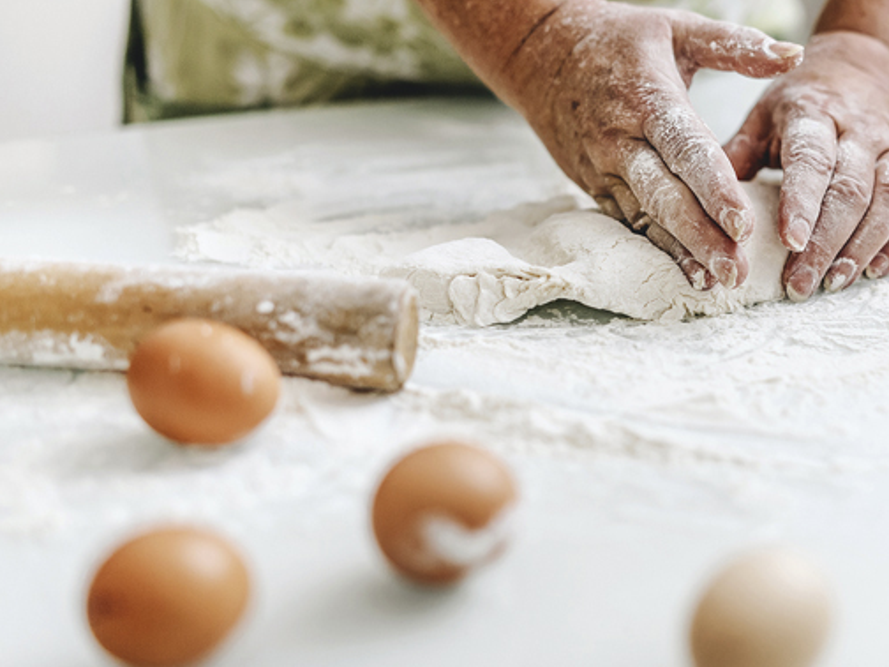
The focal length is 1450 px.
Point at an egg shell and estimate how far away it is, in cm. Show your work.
Pixel: (168, 599)
Opposite edges: (96, 636), (242, 562)
Size in the image = √((242 − 96)² + (636 − 562)²) = 164 px
Physical size ≈ 5.5 cm
Distance = focal length × physical size / size in the image = 1450 × 5.5 / 164 = 48.6 cm
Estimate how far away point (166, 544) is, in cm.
49.7
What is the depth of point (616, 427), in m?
0.618
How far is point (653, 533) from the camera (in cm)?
56.5
